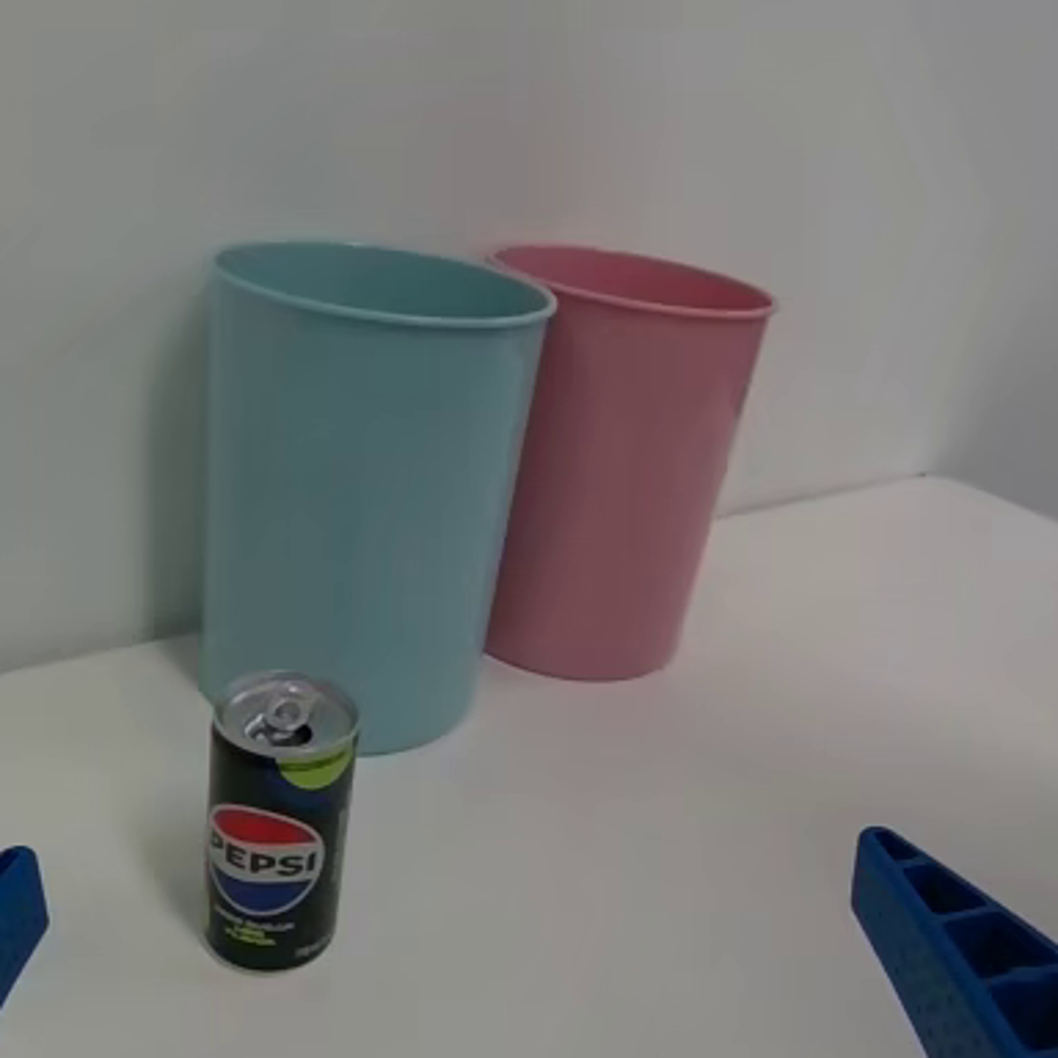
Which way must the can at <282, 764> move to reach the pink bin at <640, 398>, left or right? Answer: Right
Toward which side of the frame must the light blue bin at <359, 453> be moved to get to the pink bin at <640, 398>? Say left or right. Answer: Right
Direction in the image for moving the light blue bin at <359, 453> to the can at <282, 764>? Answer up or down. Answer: Down
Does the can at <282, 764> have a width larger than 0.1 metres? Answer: No
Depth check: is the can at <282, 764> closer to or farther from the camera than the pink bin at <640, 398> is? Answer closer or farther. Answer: Closer
